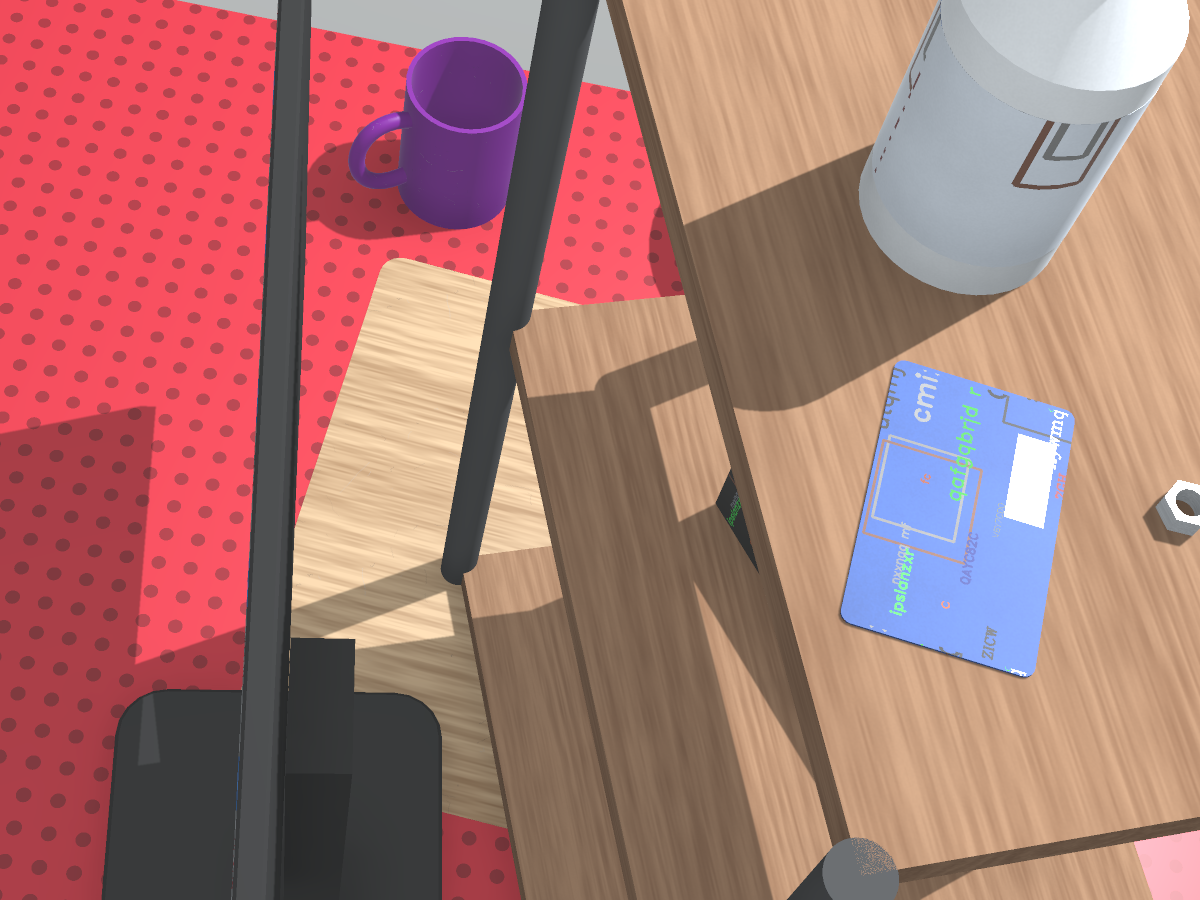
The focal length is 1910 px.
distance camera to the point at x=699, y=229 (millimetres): 561
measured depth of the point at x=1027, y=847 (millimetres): 485
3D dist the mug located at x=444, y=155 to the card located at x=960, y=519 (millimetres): 654
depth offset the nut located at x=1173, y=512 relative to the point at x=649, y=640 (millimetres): -246
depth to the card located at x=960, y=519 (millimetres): 526
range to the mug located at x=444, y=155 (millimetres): 1122
